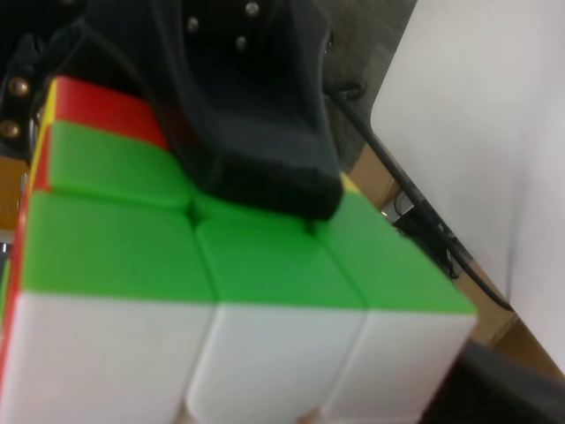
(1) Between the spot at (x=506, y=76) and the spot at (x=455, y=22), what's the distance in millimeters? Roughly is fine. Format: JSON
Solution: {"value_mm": 71}
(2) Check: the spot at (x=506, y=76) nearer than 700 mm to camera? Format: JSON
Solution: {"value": true}
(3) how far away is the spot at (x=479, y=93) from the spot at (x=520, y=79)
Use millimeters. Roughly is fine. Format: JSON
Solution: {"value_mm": 45}
